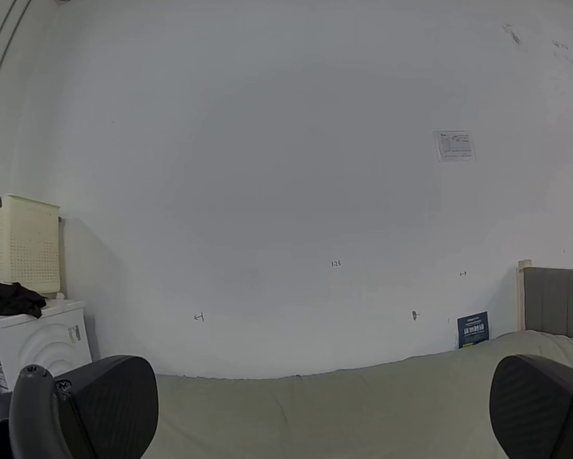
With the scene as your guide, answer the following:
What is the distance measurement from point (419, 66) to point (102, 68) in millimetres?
1922

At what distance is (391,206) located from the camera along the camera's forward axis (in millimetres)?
1279

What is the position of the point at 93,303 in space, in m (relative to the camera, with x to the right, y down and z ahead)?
(-1.043, 0.399, 1.361)

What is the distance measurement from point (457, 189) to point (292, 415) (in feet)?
3.987

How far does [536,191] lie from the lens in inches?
47.77

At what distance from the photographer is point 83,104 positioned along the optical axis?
1.470 meters

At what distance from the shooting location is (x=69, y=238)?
1400 millimetres

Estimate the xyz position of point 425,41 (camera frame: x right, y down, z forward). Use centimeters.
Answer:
(76.5, -107.1, 132.2)

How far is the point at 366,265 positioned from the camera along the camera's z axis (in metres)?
1.270

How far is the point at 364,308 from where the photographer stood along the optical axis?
1.256 m

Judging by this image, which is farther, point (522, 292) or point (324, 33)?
point (324, 33)

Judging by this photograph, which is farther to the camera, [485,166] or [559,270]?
[485,166]

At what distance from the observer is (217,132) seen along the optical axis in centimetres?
137.1

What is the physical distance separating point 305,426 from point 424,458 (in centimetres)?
36.4

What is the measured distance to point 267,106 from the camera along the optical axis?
1.360 metres

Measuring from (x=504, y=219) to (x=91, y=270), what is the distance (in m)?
2.172

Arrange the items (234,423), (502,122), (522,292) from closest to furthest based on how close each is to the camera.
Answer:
1. (234,423)
2. (522,292)
3. (502,122)

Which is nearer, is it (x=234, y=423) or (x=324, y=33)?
(x=234, y=423)

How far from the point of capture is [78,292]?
54.05 inches

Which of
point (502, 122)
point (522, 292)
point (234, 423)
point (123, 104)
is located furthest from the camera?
point (123, 104)

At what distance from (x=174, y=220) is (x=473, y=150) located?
152.9 centimetres

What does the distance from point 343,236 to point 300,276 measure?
262 mm

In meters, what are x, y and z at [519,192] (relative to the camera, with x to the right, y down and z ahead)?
(1.229, -0.184, 1.226)
